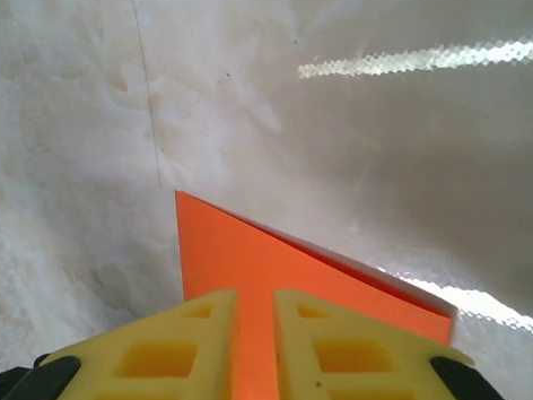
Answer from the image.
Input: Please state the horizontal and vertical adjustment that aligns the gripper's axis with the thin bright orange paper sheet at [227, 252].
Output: It's 0.9 cm to the left and 2.5 cm down.
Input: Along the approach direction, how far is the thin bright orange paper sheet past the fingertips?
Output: 4.8 cm ahead.
